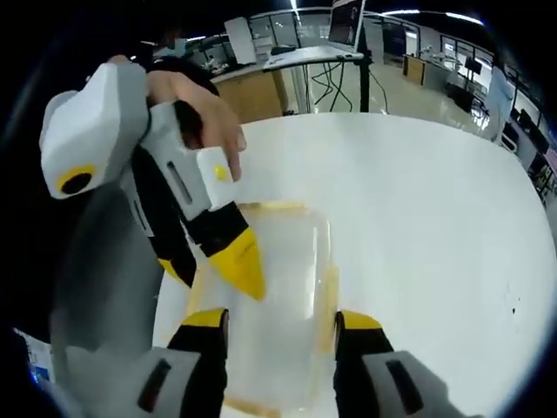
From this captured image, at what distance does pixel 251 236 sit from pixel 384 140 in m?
0.350

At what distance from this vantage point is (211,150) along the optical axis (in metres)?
0.086

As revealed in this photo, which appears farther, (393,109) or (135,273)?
(393,109)

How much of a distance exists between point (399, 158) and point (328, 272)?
0.838ft

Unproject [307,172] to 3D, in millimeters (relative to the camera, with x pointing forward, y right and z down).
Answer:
(289, 46, -81)

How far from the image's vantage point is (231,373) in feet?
0.503

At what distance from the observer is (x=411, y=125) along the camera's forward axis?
12.76 inches

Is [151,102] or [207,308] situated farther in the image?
[207,308]

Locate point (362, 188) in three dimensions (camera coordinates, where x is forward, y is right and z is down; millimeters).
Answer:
(251, 124, -51)

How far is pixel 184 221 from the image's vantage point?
0.315 ft

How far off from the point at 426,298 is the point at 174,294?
0.333 metres

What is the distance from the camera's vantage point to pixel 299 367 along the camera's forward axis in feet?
0.486

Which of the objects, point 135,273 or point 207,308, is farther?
point 135,273

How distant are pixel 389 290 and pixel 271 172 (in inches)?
9.97

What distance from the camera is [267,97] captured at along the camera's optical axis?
1.446 m

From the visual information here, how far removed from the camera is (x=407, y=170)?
252 millimetres

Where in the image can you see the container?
[269, 295]

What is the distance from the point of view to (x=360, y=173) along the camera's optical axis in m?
0.267
